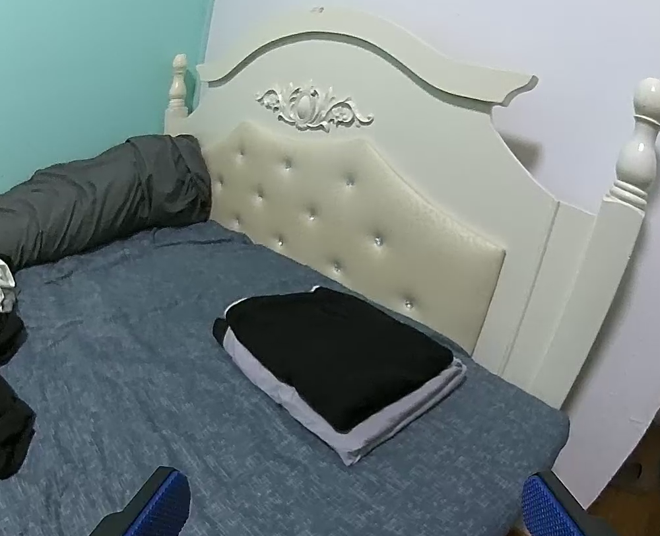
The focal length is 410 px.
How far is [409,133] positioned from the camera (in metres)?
0.751

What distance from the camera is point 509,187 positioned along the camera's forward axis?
638mm

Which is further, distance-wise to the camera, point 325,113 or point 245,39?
point 245,39

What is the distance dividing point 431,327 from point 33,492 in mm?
742

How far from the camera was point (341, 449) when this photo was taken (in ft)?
1.573

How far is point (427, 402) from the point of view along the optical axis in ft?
1.853

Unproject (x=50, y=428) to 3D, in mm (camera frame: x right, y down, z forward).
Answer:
(-428, 213, 478)

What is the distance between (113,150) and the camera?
3.878 ft

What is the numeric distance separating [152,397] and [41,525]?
27.3cm

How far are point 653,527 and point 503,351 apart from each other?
107.3 centimetres

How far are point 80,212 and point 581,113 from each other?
120.6cm

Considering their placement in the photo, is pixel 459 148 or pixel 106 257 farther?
pixel 106 257

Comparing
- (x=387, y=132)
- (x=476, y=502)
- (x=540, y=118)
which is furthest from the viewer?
(x=387, y=132)

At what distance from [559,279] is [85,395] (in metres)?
0.797

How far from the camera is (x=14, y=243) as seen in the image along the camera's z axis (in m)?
0.865

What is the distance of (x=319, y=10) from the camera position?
0.821 m

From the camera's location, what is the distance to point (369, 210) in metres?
0.835

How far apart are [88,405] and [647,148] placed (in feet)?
3.070

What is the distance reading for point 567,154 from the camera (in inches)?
25.37

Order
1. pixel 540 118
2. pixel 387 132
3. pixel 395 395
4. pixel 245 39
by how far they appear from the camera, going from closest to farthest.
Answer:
pixel 395 395, pixel 540 118, pixel 387 132, pixel 245 39

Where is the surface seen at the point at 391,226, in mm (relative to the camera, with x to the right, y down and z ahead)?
(120, -84, 803)

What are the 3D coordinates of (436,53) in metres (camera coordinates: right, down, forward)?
(0.182, -0.400, 0.661)
